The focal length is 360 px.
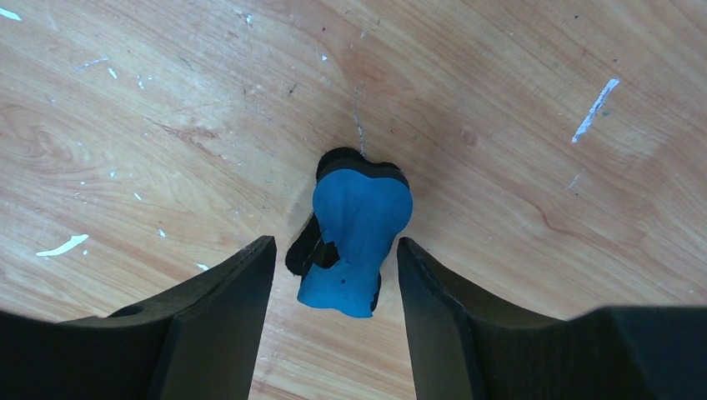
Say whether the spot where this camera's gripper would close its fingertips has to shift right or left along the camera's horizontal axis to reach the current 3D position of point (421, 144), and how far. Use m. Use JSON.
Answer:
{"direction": "right", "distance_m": 0.035}

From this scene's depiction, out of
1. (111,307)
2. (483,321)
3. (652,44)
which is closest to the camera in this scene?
(483,321)

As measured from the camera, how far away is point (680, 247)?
0.534 feet

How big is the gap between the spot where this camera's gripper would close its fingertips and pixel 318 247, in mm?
8

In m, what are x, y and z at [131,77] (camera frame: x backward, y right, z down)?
(-0.137, -0.085, -0.047)

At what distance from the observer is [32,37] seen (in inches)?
5.20

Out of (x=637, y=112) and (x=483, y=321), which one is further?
(x=637, y=112)

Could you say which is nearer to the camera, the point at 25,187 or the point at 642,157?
the point at 642,157

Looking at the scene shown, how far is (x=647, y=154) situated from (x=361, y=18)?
0.411 ft

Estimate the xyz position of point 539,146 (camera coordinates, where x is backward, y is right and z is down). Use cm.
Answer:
(-14.3, 7.6, -2.1)

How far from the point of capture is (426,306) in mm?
94

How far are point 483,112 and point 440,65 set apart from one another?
0.082 feet

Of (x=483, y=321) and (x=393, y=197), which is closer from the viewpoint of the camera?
(x=483, y=321)

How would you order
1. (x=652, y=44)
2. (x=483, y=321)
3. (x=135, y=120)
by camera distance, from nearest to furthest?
1. (x=483, y=321)
2. (x=652, y=44)
3. (x=135, y=120)

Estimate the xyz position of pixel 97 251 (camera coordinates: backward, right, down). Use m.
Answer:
(-0.180, -0.128, 0.027)

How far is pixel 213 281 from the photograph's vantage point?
9.4 centimetres

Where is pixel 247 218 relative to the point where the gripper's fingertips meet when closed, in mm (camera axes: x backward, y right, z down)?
(-17, -42, -10)

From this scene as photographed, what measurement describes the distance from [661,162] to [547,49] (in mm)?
71

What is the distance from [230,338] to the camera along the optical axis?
0.308ft

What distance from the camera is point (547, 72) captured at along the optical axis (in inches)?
5.10

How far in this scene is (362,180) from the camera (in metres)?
0.13

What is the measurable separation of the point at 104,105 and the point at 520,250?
19.1 centimetres

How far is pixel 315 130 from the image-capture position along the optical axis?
144 mm

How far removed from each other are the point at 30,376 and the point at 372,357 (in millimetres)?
191

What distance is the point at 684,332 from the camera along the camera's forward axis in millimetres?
33

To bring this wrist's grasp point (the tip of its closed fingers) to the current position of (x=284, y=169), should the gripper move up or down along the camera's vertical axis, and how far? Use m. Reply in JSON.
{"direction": "up", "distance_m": 0.032}

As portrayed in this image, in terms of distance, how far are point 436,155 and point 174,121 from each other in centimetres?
10.8
